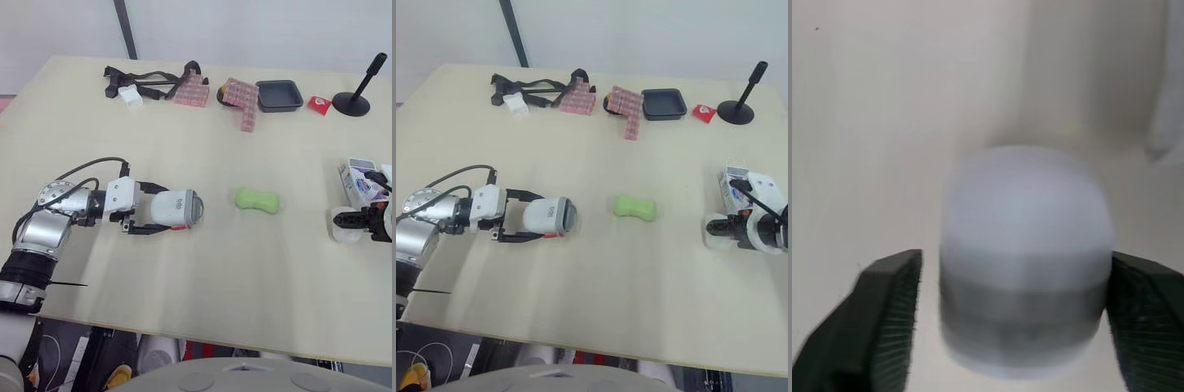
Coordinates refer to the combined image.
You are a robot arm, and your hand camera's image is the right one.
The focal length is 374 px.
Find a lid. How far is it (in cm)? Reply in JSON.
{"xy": [1023, 248], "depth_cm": 7.9}
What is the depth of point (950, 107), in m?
0.13
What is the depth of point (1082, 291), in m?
0.08
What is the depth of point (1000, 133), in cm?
12.6
